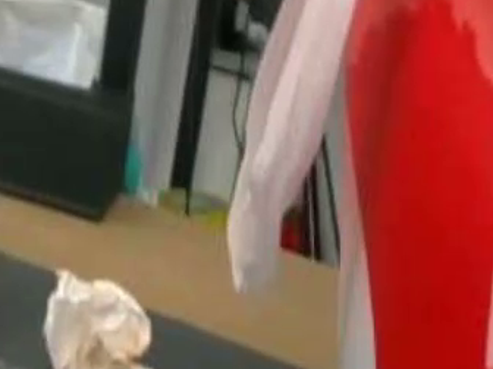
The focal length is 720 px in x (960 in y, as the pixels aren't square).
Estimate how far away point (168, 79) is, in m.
1.50
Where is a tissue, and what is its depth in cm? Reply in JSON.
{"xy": [99, 324], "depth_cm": 46.6}
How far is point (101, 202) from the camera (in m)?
0.74
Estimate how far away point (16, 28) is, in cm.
76.7
